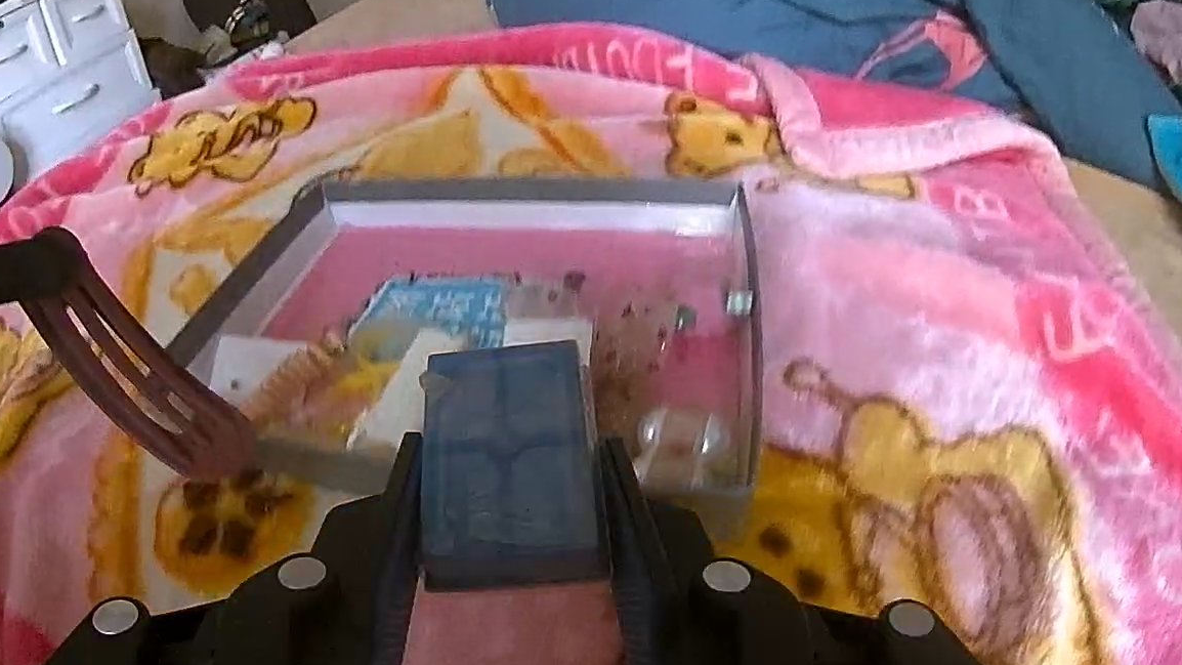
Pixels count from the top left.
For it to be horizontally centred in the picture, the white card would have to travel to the right.
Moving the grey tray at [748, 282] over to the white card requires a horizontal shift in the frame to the left.
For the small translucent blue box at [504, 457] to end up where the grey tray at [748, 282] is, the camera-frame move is 12 centimeters to the right, 4 centimeters up and 21 centimeters forward.
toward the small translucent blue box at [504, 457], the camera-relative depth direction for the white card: closer
